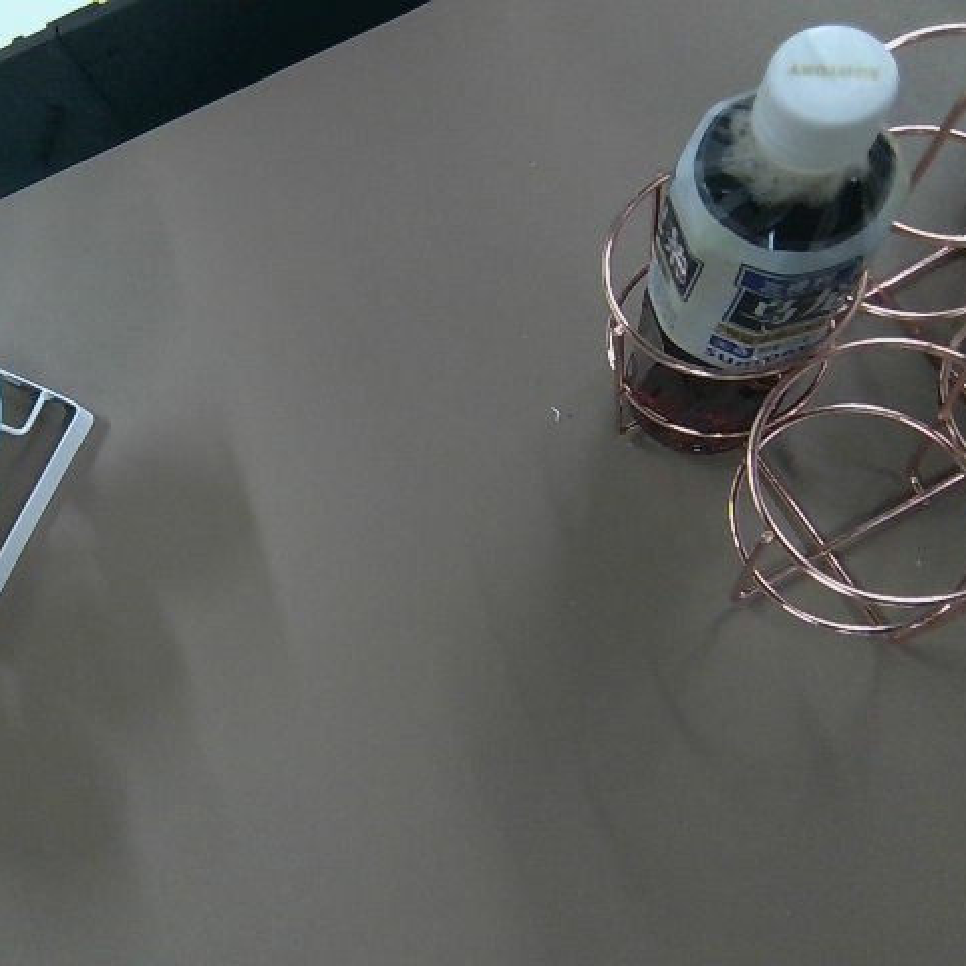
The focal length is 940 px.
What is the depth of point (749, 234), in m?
0.252
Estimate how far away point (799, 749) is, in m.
0.374
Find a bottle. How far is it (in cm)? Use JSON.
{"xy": [785, 190], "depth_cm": 24.2}
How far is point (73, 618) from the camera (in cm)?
47.3
